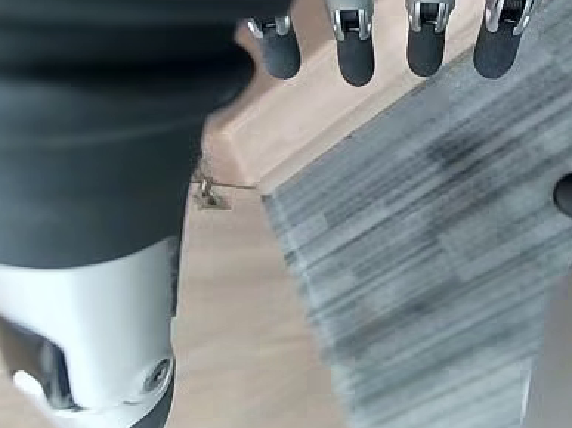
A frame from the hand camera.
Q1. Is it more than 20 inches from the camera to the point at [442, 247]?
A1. yes

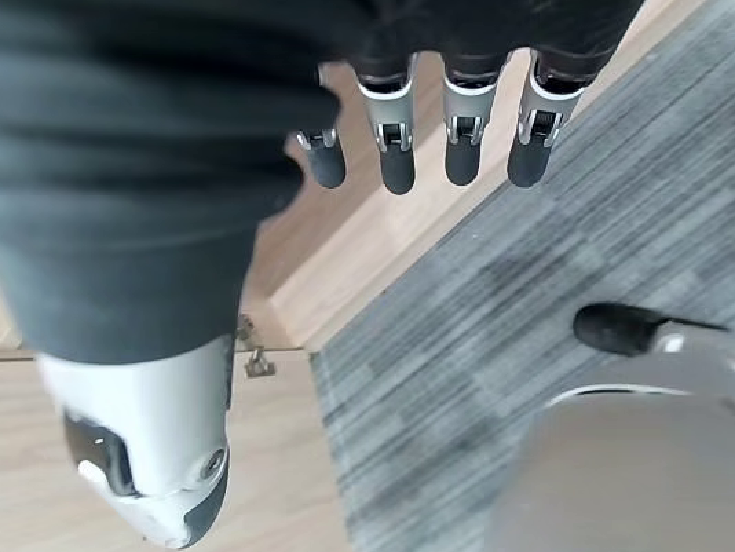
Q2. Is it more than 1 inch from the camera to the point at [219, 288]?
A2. yes

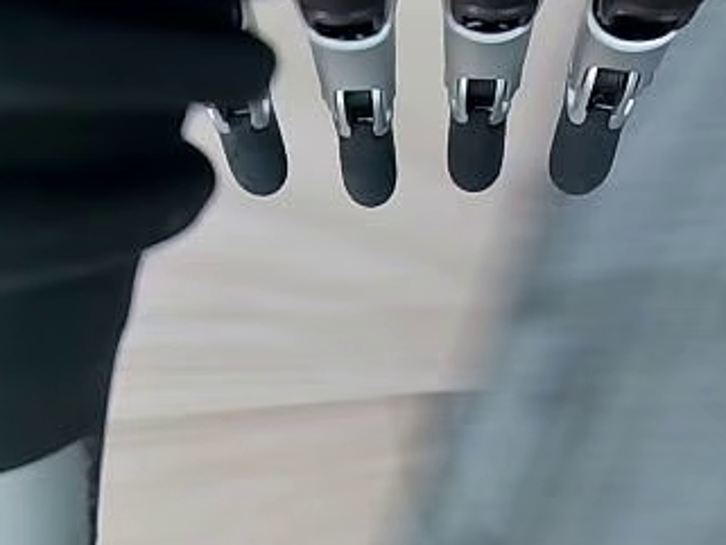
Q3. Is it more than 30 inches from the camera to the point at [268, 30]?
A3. no

